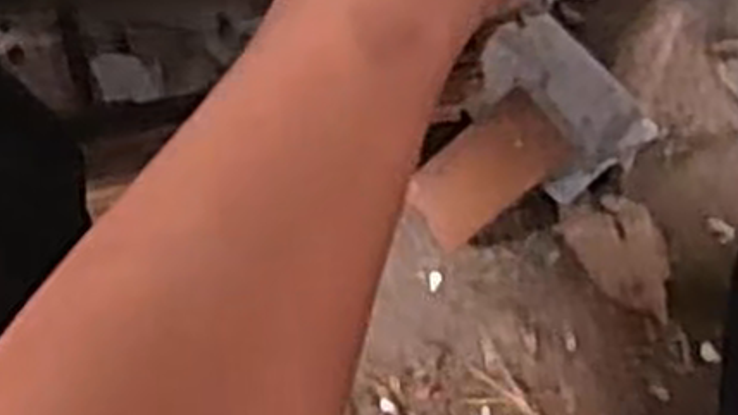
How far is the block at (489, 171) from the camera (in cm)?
76.7
